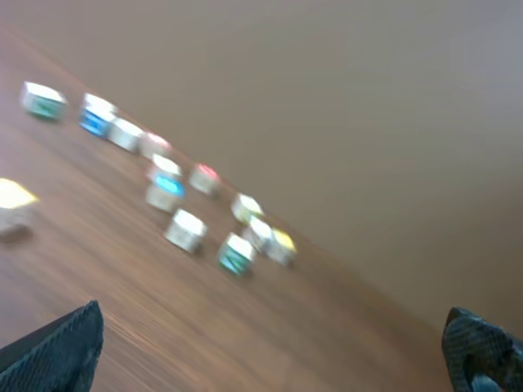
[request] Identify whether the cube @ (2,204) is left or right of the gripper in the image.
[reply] left
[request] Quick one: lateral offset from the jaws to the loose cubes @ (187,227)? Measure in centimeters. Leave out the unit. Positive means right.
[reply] -10.3
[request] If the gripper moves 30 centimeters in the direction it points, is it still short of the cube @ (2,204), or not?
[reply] No.
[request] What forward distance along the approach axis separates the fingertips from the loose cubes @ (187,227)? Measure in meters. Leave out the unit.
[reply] 0.287
